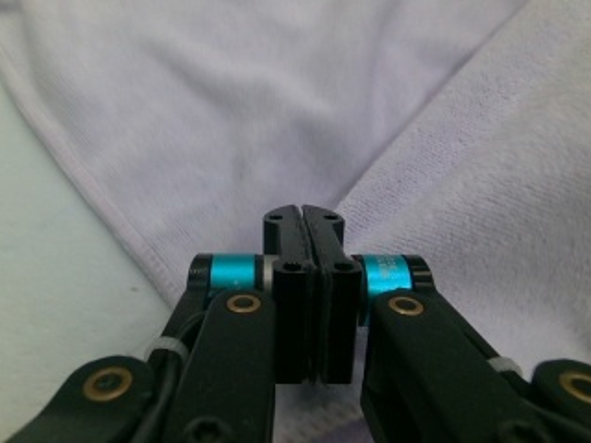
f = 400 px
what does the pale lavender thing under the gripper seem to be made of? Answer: soft, fuzzy fabric
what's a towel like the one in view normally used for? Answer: it's normally used for drying or wiping things.
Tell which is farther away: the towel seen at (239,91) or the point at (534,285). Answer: the towel seen at (239,91)
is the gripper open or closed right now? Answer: the gripper is closed, with its two black fingers pressed together.
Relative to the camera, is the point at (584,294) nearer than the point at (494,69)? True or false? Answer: true
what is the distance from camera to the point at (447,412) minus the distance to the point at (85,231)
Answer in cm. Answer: -8cm
